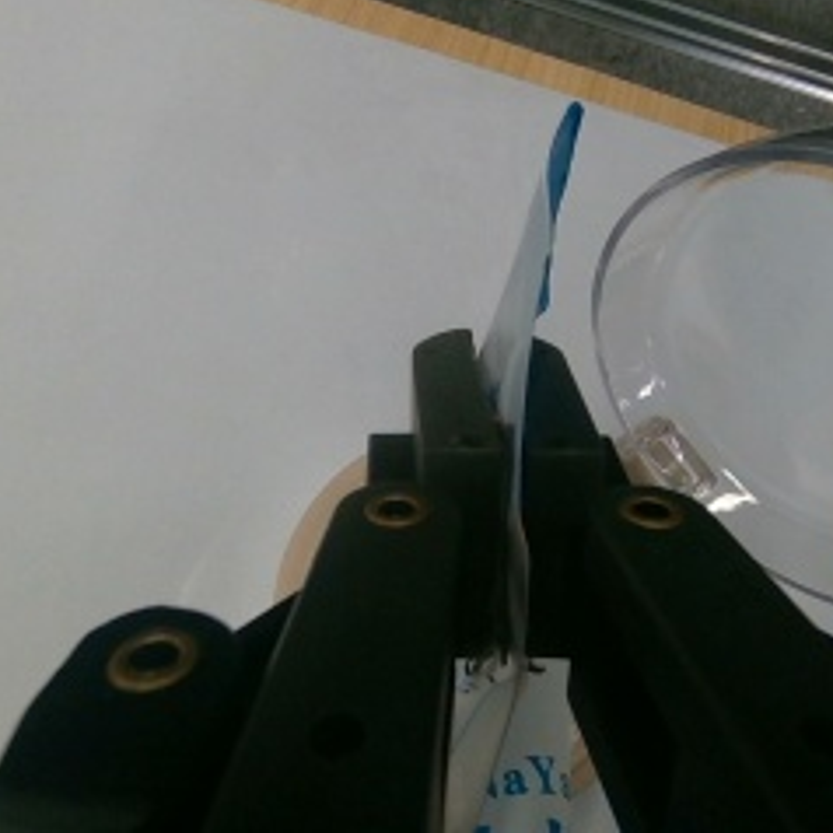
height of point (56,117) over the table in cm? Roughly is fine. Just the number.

0

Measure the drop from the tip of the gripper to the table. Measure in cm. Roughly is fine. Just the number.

15

